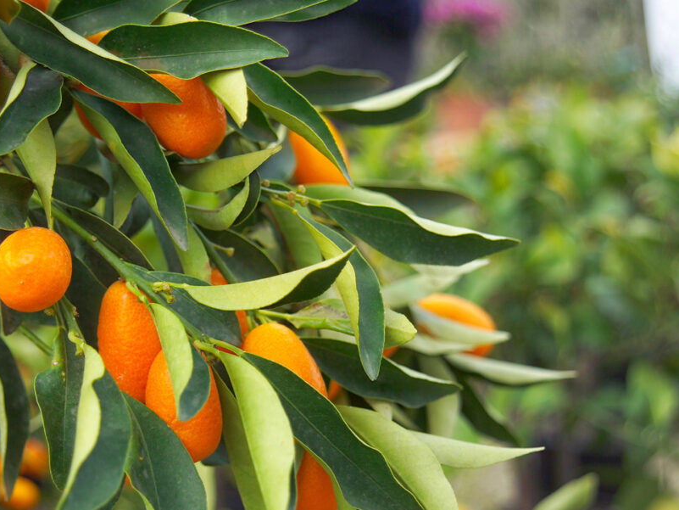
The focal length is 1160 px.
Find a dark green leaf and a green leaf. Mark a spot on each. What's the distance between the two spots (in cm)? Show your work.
Dark green leaf: pixel (191, 48), depth ≈ 35.0 cm
Green leaf: pixel (412, 233), depth ≈ 38.0 cm
Offset in the image plane ≈ 9.0 cm
Depth offset = 38.0 − 35.0 = 3.0 cm
Total distance = √(offset in the image plane² + depth offset²) = √(9.0² + 3.0²) = 9.5 cm
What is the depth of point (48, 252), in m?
0.336
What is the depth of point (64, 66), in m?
0.346
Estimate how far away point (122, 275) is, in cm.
35.3
